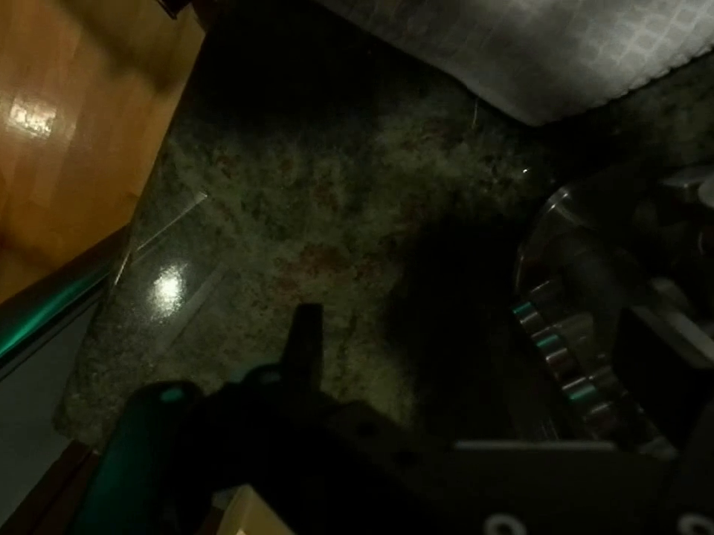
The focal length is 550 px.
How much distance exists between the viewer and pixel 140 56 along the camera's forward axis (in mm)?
1280

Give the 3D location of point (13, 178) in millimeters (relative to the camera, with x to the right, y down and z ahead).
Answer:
(-883, -228, 1415)

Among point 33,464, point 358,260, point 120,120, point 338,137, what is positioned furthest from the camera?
point 120,120

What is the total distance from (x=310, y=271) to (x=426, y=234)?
99 mm

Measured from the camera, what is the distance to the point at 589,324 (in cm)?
31.0

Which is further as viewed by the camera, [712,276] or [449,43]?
[449,43]

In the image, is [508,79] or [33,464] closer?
[508,79]

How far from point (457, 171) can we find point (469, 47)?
0.292 feet

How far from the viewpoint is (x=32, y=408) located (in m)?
0.564

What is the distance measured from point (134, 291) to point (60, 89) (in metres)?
1.099

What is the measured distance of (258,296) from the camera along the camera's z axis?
0.459 metres

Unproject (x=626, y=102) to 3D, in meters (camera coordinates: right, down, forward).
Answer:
(0.192, -0.118, 0.387)

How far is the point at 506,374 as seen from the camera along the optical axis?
471mm

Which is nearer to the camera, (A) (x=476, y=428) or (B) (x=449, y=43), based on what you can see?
(B) (x=449, y=43)

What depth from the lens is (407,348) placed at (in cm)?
46.9

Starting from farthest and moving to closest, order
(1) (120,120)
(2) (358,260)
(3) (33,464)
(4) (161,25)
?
(1) (120,120)
(4) (161,25)
(3) (33,464)
(2) (358,260)

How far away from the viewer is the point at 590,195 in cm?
39.6

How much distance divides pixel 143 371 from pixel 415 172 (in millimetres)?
300

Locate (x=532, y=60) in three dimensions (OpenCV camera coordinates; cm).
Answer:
(11.5, -13.6, 35.6)

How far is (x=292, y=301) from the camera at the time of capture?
459 millimetres

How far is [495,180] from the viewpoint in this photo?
41.3 cm

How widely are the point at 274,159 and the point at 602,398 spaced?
0.281 meters

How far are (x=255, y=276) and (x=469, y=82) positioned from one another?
0.736 ft
